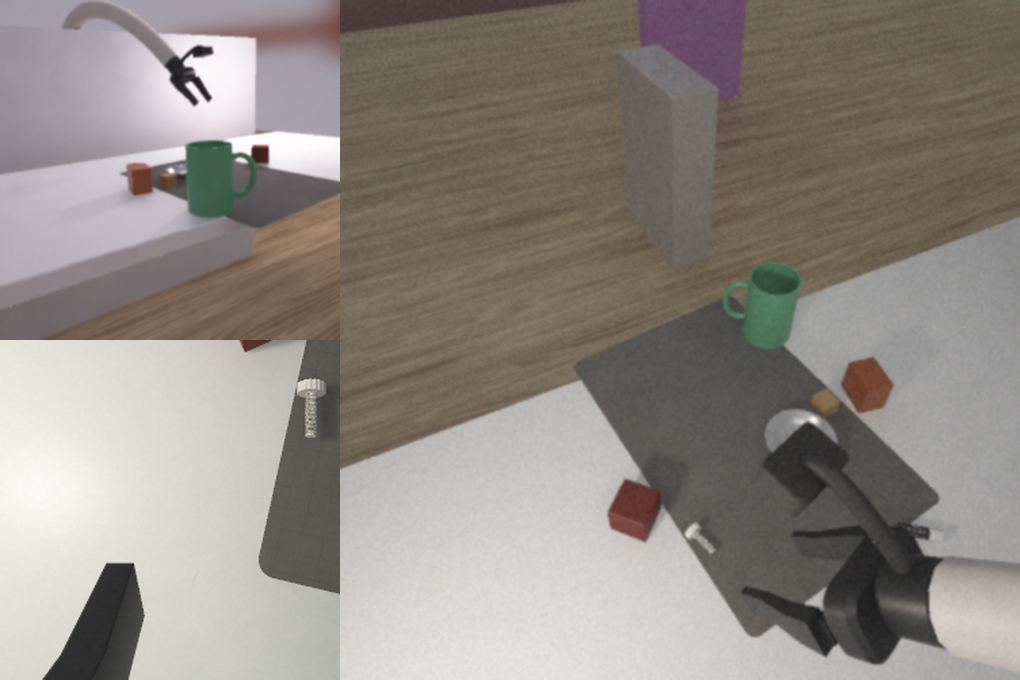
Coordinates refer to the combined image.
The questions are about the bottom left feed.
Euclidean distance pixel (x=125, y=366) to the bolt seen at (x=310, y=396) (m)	0.138
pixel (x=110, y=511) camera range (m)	0.309
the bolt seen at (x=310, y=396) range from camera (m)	0.261
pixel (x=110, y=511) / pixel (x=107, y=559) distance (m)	0.033
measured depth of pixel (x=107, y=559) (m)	0.306
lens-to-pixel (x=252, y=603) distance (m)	0.276
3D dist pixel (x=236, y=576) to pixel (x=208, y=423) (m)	0.107
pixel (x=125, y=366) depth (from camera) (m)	0.314
